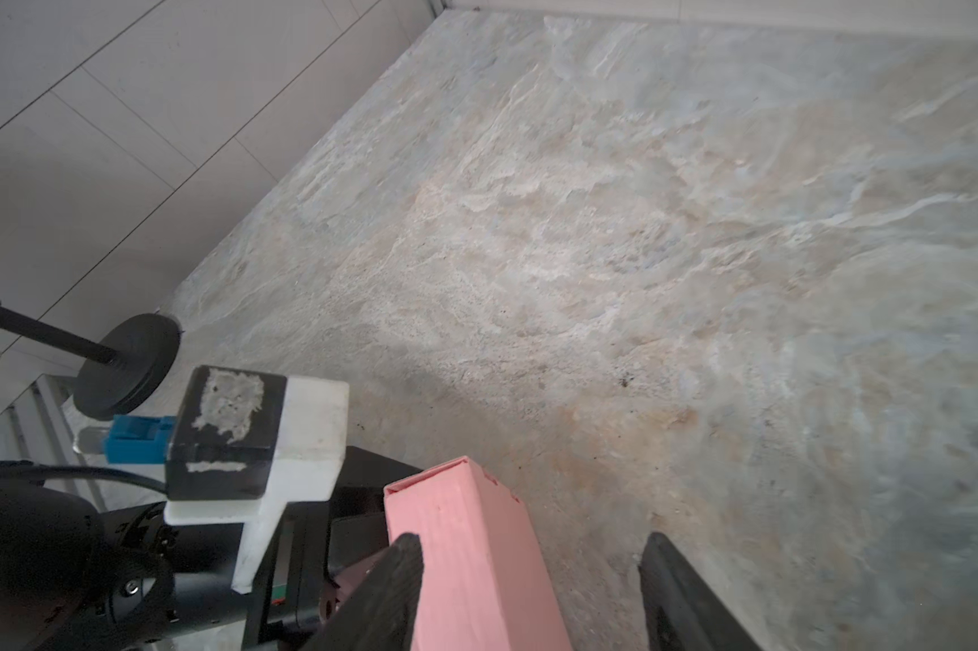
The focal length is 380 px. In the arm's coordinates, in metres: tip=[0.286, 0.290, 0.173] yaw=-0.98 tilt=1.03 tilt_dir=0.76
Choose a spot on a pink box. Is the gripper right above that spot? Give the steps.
Pink box: pixel (489, 607)
Where the gripper would land: (593, 571)
Offset right in the image ≈ -0.027 m
Offset up in the image ≈ -0.012 m
Image right, in the arm's axes = (cos(yaw), sin(yaw)) = (cos(-0.98), sin(-0.98)) = (0.557, -0.830)
Image up, in the arm's axes = (-sin(yaw), cos(yaw)) = (0.830, 0.557)
Move = offset right · image right + offset up · image up = -0.027 · (0.557, -0.830) + (-0.012) · (0.830, 0.557) = (-0.025, 0.016) m
Target = tip + move = (0.286, 0.290) + (-0.025, 0.016) = (0.261, 0.306) m
Distance to move = √((-0.025)² + 0.016²) = 0.030 m
Lined up (within 0.02 m)? 0.030 ≥ 0.02, so no
